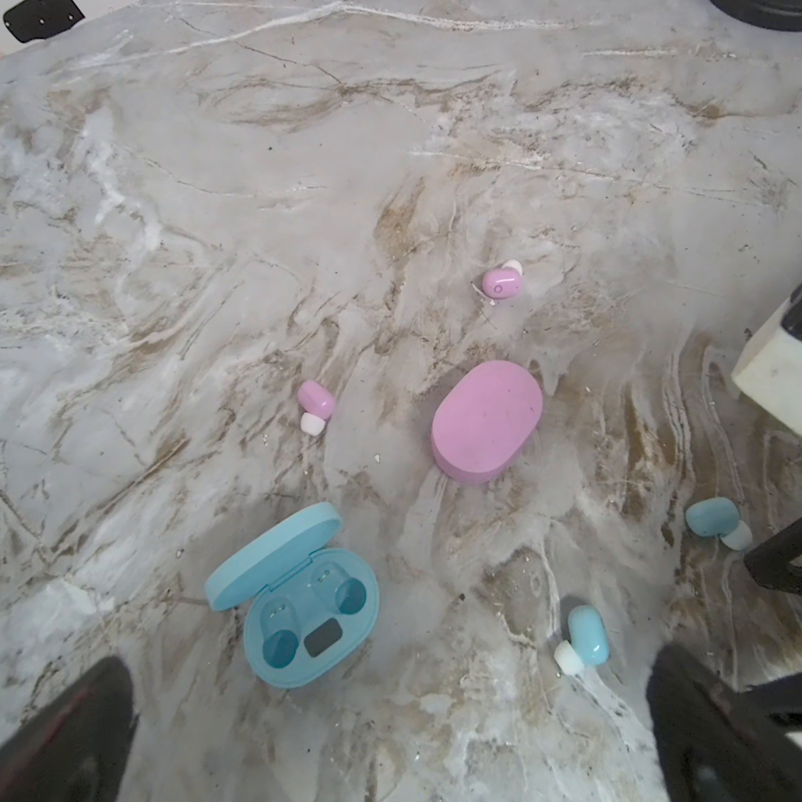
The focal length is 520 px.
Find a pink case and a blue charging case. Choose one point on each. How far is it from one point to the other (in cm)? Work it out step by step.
Pink case: at (488, 413), depth ≈ 24.3 cm
Blue charging case: at (307, 585), depth ≈ 22.3 cm
Gap in the image plane ≈ 10.5 cm
Depth gap = 24.3 − 22.3 = 2.0 cm
Total distance = √(gap in the image plane² + depth gap²) = √(10.5² + 2.0²) = 10.7 cm
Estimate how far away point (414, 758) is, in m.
0.21
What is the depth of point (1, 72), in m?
0.41
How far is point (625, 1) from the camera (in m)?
0.41
